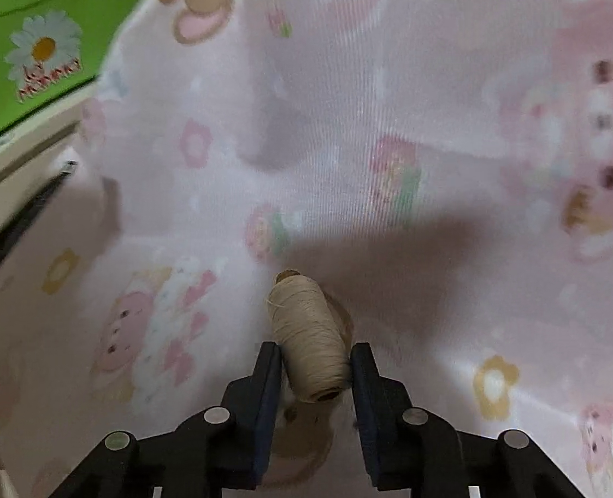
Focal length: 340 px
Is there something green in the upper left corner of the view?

Yes, there is a green item in the upper left corner.

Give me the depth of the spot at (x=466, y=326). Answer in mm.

Approx. 131 mm.

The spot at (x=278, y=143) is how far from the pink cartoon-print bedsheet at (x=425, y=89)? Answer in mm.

Approx. 75 mm.

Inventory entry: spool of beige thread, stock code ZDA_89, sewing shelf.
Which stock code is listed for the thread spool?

ZDA_89

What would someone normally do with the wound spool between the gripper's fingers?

Sewing or tying things.

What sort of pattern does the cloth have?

It has a print of pink cartoon characters and small flowers.

